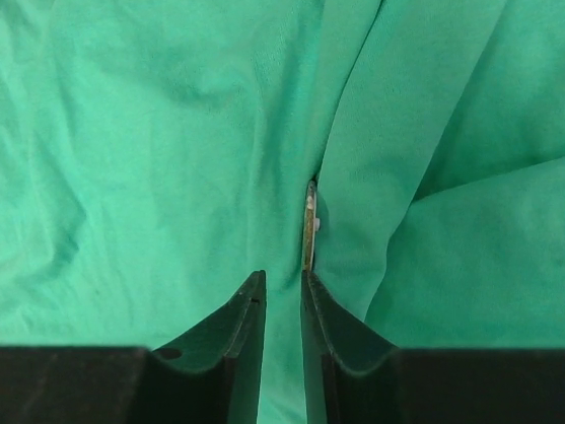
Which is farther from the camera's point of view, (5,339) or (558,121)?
(5,339)

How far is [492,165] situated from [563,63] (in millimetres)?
40

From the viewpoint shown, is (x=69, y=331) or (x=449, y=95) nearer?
(x=449, y=95)

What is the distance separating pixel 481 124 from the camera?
0.149m

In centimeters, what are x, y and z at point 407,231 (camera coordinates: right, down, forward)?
(5.0, 0.8, 15.8)

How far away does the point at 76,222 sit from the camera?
0.233 m

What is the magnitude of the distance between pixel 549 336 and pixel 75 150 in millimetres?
233

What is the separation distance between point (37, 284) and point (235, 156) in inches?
6.73

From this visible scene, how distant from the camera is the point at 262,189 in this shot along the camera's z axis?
175 mm

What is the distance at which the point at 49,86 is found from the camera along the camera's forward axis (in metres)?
0.211

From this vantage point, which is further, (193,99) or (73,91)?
(73,91)

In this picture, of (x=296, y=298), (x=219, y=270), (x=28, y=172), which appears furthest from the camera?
(x=28, y=172)

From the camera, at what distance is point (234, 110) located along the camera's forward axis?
176mm

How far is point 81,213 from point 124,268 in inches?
1.57

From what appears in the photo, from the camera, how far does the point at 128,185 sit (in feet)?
0.695

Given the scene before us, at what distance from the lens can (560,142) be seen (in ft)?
0.460

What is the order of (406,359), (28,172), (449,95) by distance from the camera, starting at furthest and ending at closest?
(28,172), (449,95), (406,359)

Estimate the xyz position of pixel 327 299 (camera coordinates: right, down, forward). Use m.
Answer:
(0.013, 0.025, 0.112)

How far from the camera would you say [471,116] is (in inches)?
5.89

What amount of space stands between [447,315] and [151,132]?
0.514 ft

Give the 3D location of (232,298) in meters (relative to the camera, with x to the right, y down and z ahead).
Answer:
(-0.014, 0.025, 0.113)

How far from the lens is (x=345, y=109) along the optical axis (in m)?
0.149
